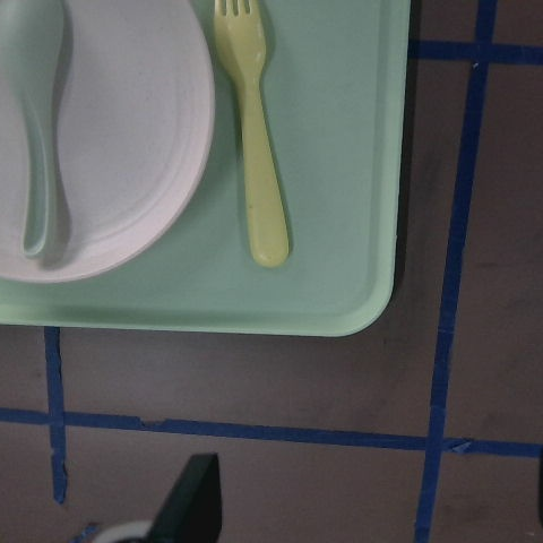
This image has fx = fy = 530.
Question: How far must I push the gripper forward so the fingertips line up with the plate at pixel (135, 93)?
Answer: Close to 5.4 inches.

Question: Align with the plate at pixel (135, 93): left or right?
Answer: Should be left.

